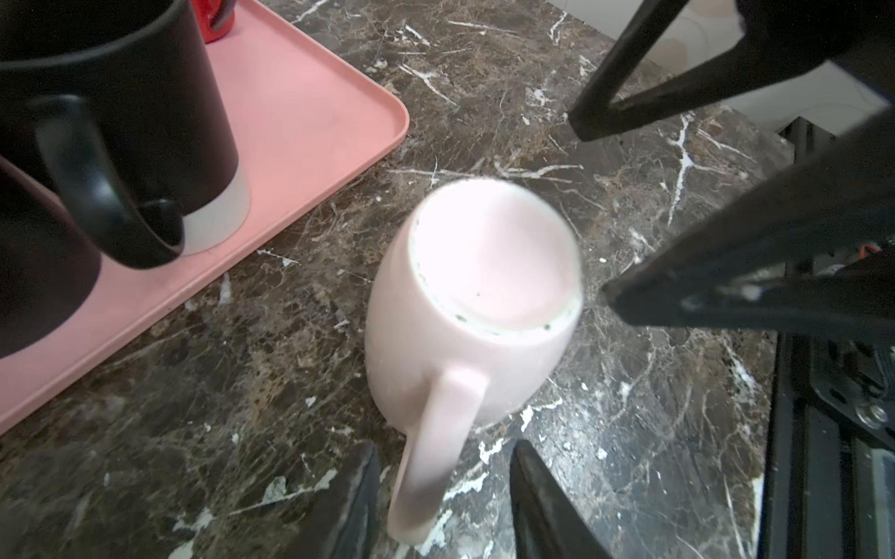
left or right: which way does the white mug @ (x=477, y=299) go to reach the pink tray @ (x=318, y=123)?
left
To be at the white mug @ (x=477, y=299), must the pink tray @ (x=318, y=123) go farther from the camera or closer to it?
closer
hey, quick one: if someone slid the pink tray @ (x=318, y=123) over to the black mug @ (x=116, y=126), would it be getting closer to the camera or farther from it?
closer
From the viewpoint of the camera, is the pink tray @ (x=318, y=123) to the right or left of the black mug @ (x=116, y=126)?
right
